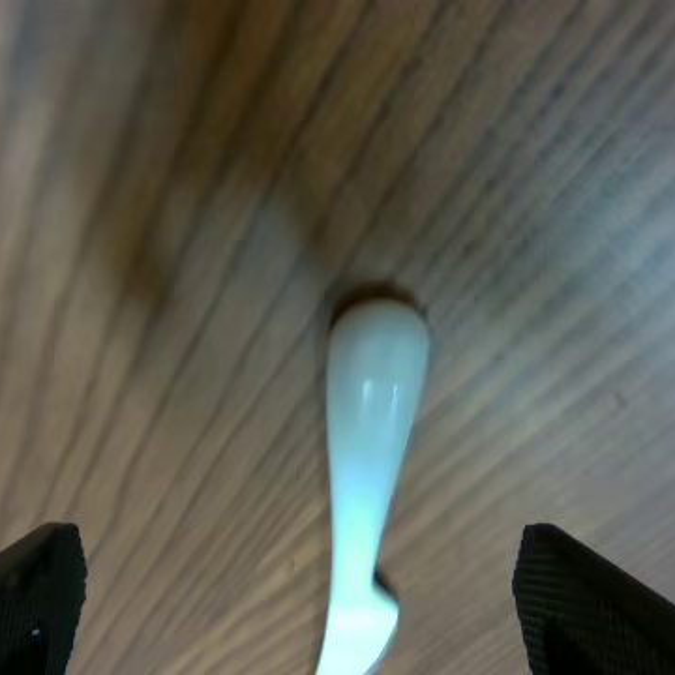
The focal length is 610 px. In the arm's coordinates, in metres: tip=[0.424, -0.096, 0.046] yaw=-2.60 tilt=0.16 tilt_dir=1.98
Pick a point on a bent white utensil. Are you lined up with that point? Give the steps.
Bent white utensil: pixel (379, 330)
Spot straight below the gripper: (295, 351)
Offset right in the image ≈ 0.018 m
Offset up in the image ≈ 0.010 m
Image right, in the arm's axes = (cos(yaw), sin(yaw)) = (cos(-2.60), sin(-2.60)) = (-0.857, -0.516)
Image up, in the arm's axes = (-sin(yaw), cos(yaw)) = (0.516, -0.857)
Move = offset right * image right + offset up * image up = 0.018 * (-0.857, -0.516) + 0.010 * (0.516, -0.857) = (-0.010, -0.018) m
Target = tip + move = (0.424, -0.096) + (-0.010, -0.018) = (0.414, -0.114) m
Length of the move = sqrt((-0.010)^2 + (-0.018)^2) = 0.021 m
Lined up (within 0.02 m)? 0.021 >= 0.02, so no
